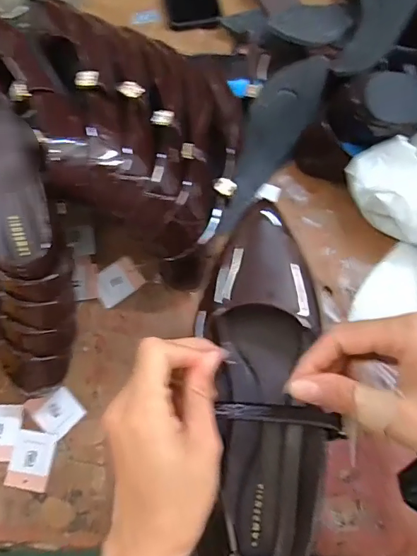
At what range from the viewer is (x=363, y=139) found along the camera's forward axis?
0.498m

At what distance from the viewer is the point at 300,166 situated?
53.0 centimetres

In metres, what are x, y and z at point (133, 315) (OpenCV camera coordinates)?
(-0.083, 0.040, 0.489)

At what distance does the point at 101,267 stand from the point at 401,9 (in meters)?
0.472

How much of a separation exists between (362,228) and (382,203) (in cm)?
6.5

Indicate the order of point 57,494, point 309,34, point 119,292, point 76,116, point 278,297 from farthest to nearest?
point 309,34 > point 119,292 > point 57,494 > point 76,116 > point 278,297

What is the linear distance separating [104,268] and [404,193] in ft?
1.075

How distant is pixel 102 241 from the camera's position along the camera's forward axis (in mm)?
488

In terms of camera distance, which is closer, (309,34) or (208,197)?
(208,197)

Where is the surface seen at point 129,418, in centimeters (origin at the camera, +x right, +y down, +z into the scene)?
(-4.4, 7.7, 25.6)

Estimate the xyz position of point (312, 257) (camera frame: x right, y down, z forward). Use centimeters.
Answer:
(11.6, -2.4, 50.4)

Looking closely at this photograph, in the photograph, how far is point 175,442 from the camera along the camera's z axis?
260mm

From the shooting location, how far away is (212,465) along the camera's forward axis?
0.900ft

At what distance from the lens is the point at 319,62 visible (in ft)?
1.686

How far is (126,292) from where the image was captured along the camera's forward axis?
484mm

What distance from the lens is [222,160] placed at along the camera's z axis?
447 millimetres

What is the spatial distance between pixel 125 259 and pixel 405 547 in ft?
1.227

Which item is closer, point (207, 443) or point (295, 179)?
point (207, 443)

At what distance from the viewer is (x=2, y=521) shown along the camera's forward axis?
16.72 inches

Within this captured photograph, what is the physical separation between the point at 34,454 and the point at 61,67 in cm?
36.9

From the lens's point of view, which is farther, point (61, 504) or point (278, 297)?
point (61, 504)

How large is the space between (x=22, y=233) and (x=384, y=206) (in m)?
0.351

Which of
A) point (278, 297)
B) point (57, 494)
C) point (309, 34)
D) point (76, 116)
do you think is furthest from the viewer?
point (309, 34)
